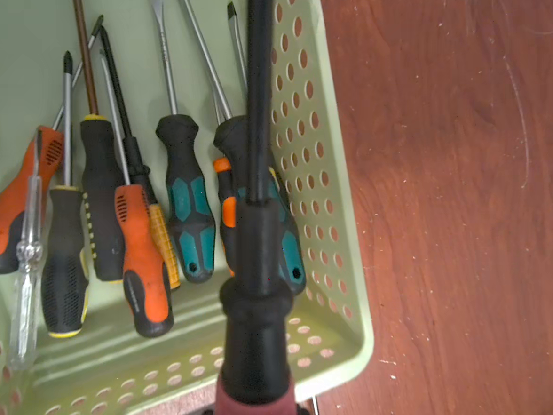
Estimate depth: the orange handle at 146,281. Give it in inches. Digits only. 7.3
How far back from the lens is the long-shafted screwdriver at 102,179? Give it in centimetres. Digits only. 19.2
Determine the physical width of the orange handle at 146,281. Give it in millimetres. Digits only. 22
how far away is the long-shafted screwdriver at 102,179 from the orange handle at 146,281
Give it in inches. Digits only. 2.5
